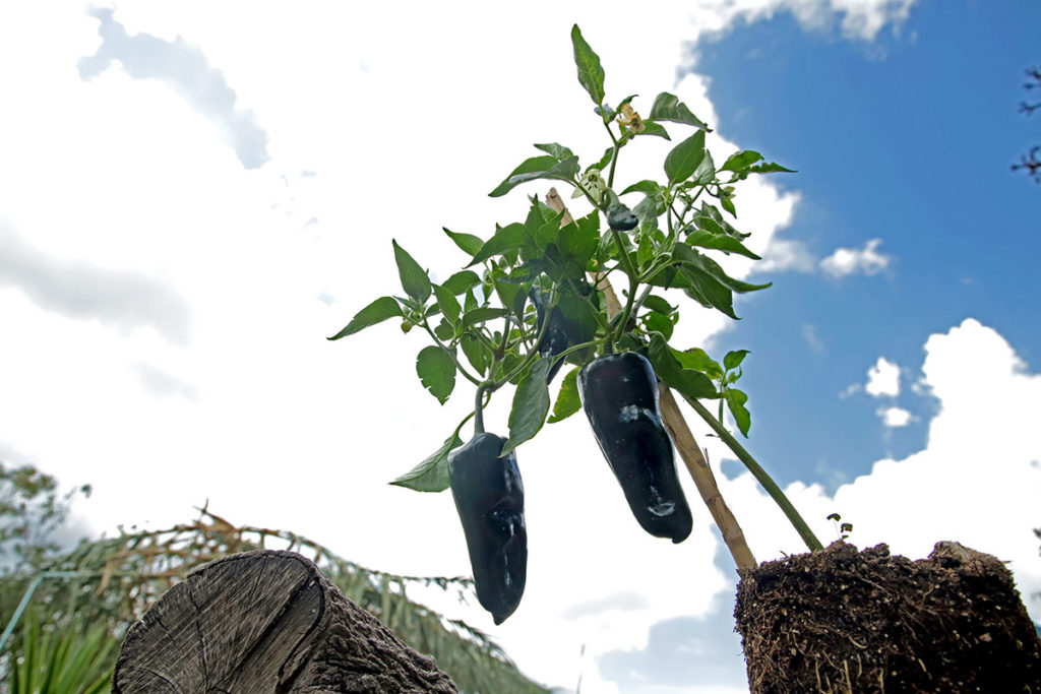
<question>Looking at this picture, how long is the dark green chile pepper at (492,520)? I need it in centimeters. Round it. Just the number.</question>
<answer>10</answer>
<question>Estimate the real-world distance between the dark green chile pepper at (492,520) and the wooden stake at (680,435). I need it in centimeters. Round it. Just the number.</question>
<answer>16</answer>
<question>Work out how far the green leaf at (712,268) is from the camera's viewpoint. I need it in centimeters. Round it. Just the number.</question>
<answer>48</answer>
